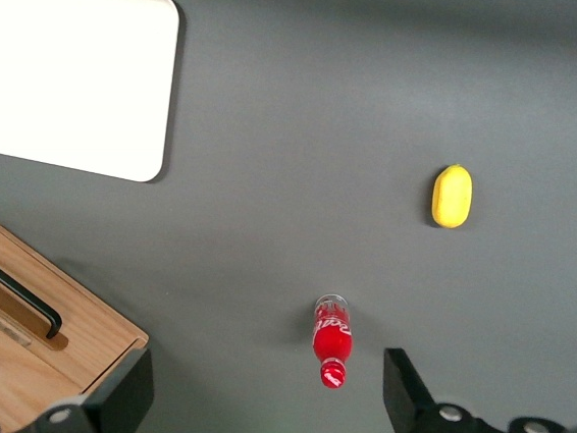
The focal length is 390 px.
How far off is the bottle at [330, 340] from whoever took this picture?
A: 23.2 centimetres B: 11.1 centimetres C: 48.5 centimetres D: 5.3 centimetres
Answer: C
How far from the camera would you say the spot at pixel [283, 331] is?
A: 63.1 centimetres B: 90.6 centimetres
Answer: A
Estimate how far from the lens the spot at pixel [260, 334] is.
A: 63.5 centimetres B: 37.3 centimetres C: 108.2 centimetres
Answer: A
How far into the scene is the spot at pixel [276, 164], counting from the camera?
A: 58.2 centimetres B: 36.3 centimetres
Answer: A
